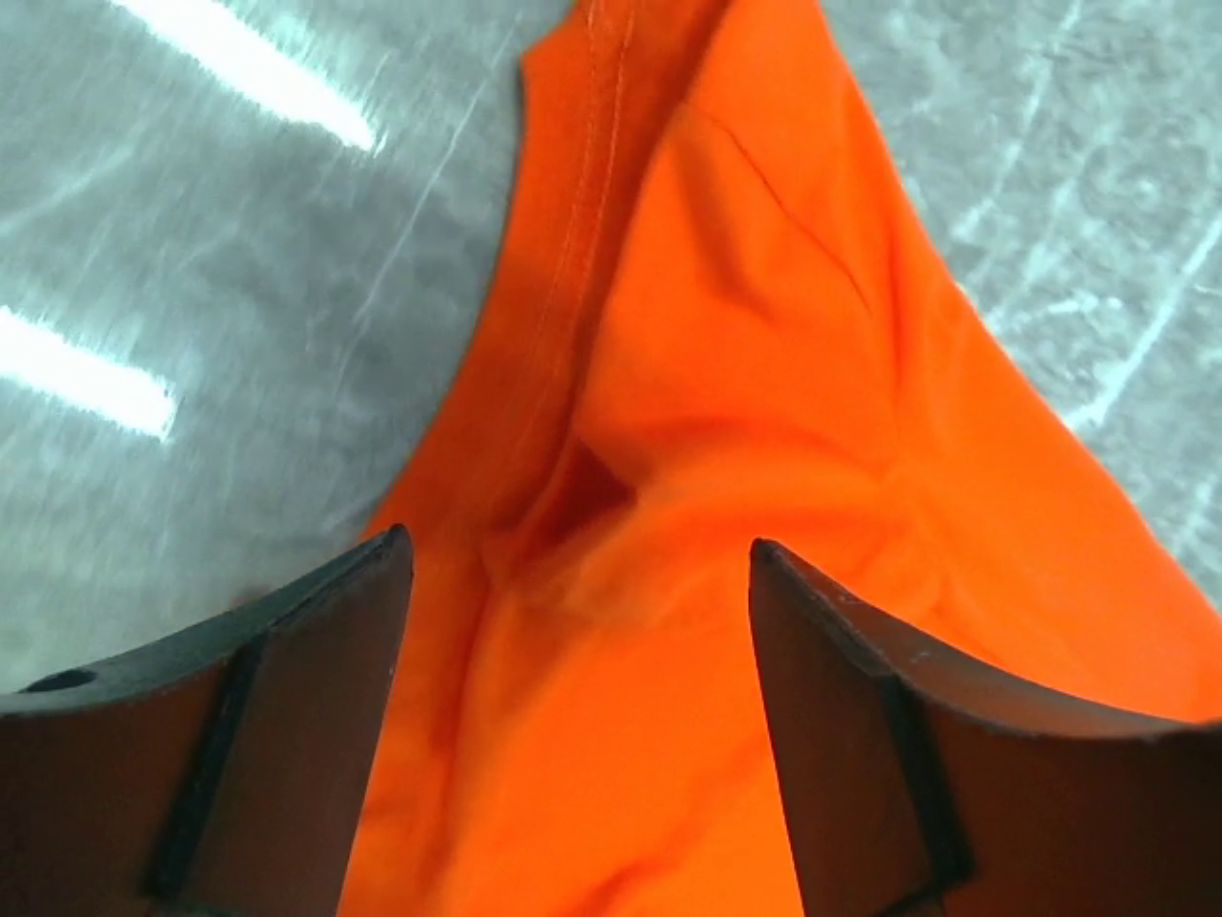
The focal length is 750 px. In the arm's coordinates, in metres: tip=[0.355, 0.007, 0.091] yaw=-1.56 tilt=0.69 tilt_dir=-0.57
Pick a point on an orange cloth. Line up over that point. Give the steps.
Orange cloth: pixel (732, 348)
Spot straight below the gripper: (479, 446)
Offset right in the picture ≈ 0.077 m
Offset up in the picture ≈ 0.025 m
Picture right, in the arm's axes = (cos(yaw), sin(yaw)) = (cos(-1.56), sin(-1.56)) = (0.011, -1.000)
Picture up, in the arm's axes = (-sin(yaw), cos(yaw)) = (1.000, 0.011)
Move = offset right × picture right + offset up × picture up = 0.077 × (0.011, -1.000) + 0.025 × (1.000, 0.011) = (0.026, -0.077) m
Target = tip + move = (0.355, 0.007) + (0.026, -0.077) = (0.381, -0.070) m
Length of the move = √(0.026² + (-0.077)²) = 0.081 m
Lined up already (within 0.02 m)? 0.081 ≥ 0.02, so no
